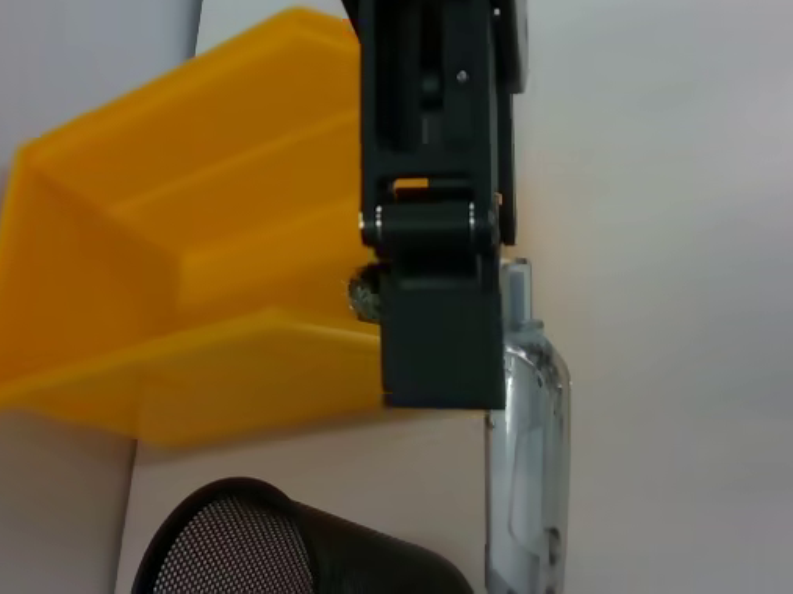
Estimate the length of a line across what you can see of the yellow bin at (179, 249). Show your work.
Real size ≈ 17.9 cm
Edge pixels: (147, 84), (172, 444)
Size in pixels = √((172 − 147)² + (444 − 84)²) = 361 px
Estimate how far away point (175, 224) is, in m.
0.514
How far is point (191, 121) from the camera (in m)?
0.435
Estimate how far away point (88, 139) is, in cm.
45.5
